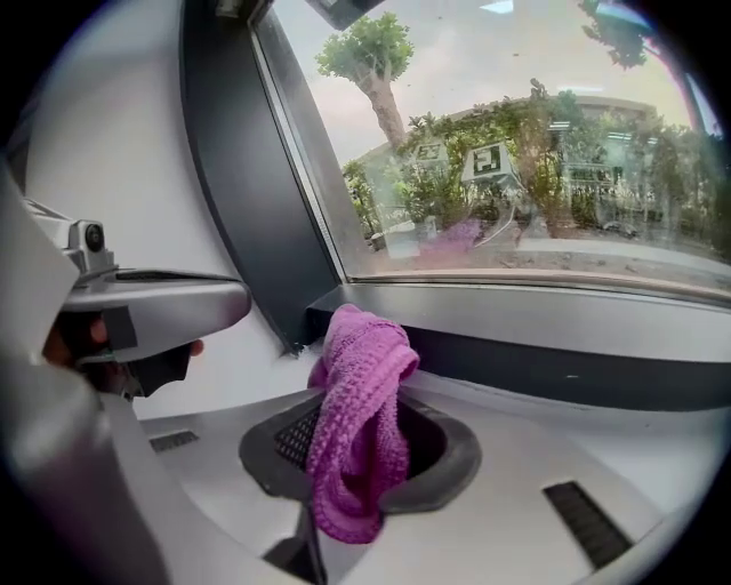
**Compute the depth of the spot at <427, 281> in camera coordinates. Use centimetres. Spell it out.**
Nineteen centimetres

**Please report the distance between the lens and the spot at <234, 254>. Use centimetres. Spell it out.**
Sixteen centimetres

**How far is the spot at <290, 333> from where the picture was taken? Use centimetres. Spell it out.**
Twenty-one centimetres

